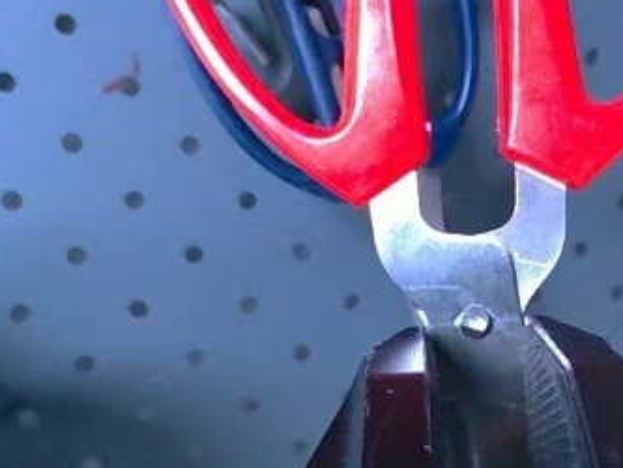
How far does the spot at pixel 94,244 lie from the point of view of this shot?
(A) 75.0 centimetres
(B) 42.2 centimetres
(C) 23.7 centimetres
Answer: (C)
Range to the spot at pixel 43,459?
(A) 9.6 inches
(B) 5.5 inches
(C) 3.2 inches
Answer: (A)
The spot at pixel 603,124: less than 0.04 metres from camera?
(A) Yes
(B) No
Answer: (B)
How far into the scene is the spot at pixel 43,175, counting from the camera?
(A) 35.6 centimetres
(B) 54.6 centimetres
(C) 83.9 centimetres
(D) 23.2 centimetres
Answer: (D)
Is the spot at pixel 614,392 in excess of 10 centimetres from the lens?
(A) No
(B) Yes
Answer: (A)
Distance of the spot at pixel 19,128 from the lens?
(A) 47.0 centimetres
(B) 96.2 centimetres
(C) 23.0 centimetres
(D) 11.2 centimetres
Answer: (C)
